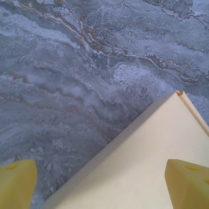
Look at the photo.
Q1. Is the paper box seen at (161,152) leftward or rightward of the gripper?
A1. Right

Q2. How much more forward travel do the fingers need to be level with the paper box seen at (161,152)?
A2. About 4.2 cm

